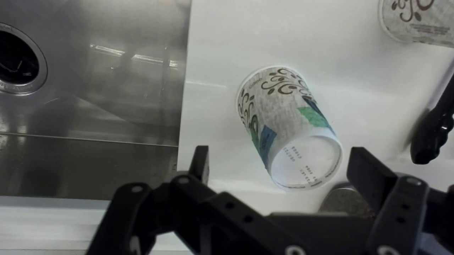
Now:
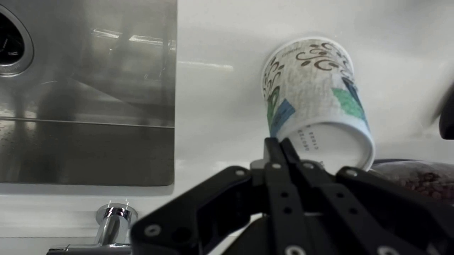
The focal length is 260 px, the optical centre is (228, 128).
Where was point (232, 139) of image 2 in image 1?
[229, 159]
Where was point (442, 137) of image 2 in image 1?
[413, 162]
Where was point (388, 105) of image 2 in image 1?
[366, 132]
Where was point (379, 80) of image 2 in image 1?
[357, 111]
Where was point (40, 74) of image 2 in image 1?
[51, 94]
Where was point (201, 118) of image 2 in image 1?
[203, 141]
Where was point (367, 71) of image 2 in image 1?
[347, 103]
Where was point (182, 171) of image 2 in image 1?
hidden
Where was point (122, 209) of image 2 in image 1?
hidden
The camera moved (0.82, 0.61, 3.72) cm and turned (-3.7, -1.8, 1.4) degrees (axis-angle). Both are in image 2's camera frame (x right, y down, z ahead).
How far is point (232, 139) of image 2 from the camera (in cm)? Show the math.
Match in image 1: (229, 159)
Lens distortion: small
Corrected for the turn = (229, 159) rotated by (3.7, 1.8, -1.4) degrees = (238, 142)
Parallax in x = 238 − 232 = 6 px, too small to triangulate
Depth by eye ≈ 30.4 cm
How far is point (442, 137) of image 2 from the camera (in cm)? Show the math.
Match in image 1: (413, 162)
Lens distortion: small
Corrected for the turn = (413, 162) rotated by (3.7, 1.8, -1.4) degrees = (425, 141)
Parallax in x = 425 − 442 = -17 px
Pixels from centre = 425 − 228 = 197 px
Depth = (focal length × move right − pixels from centre × move ahead) ÷ parallax = (260 × 0.82 − 197 × 3.72) ÷ (-17) = (213.2 − 732.84) ÷ (-17) = -519.64 ÷ (-17) = 30.6 cm
